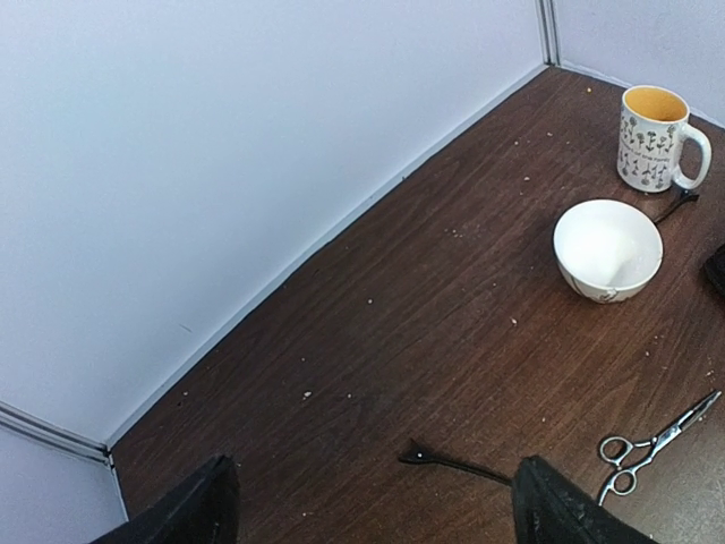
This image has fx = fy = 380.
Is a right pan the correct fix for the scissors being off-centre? yes
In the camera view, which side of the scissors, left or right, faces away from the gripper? right
